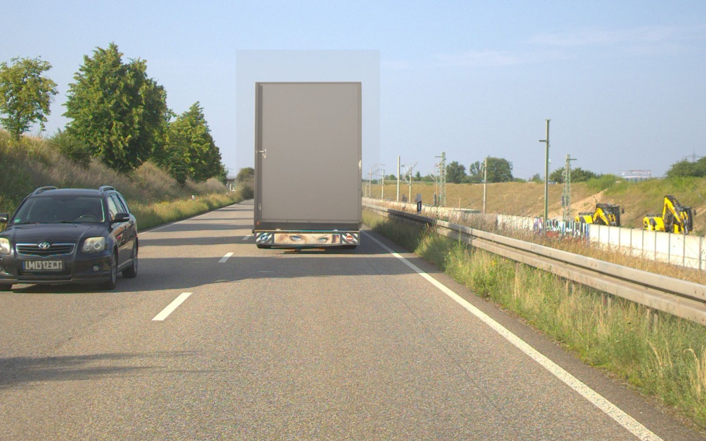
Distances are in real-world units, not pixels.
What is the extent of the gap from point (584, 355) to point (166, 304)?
6.83m

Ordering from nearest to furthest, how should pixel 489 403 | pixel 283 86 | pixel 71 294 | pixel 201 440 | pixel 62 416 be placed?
pixel 201 440, pixel 62 416, pixel 489 403, pixel 71 294, pixel 283 86

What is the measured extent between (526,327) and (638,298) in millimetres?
2160

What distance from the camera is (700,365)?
10.3 metres

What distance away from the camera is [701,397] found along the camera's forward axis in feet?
30.4

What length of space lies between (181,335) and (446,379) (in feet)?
13.3

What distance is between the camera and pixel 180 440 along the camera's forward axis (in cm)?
860

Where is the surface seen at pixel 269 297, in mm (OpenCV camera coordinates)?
(-1131, 1039, 19295)

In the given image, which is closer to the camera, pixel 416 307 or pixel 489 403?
pixel 489 403

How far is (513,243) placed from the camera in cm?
2229

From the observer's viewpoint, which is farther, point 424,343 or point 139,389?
point 424,343

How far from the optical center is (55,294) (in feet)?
65.4

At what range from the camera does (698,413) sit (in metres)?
9.47

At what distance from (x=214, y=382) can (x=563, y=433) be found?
327 centimetres

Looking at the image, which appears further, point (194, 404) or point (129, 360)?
point (129, 360)

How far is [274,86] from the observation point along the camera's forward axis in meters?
30.4

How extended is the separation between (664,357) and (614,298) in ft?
12.2

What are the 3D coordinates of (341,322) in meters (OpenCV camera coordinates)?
(-0.13, 1.14, 16.01)

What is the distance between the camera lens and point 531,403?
10.2m

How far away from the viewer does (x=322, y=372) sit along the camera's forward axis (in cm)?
1178

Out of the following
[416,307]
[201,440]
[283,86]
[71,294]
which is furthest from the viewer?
[283,86]

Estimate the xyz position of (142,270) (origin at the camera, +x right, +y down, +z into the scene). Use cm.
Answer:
(-373, 88, 2529)

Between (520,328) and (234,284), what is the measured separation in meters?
7.16
